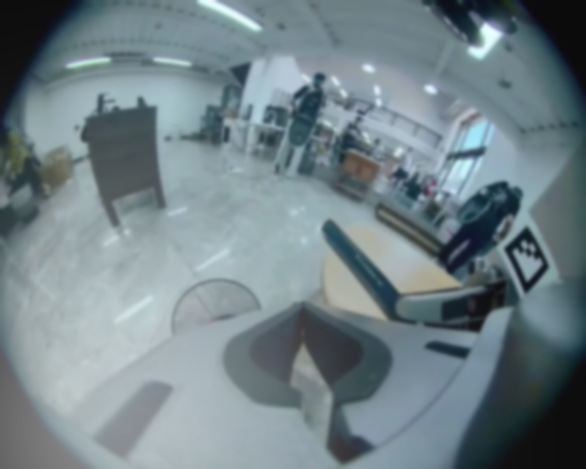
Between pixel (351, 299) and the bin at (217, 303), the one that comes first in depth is pixel (351, 299).
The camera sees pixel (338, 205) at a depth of 1.9 m.
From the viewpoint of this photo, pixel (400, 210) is 2.1 m away.
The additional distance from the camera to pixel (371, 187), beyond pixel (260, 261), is 1.6 m.
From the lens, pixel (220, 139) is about 3.1 m away.
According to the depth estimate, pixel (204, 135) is 3.4 m from the camera.
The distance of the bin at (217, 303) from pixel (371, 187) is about 2.8 m.
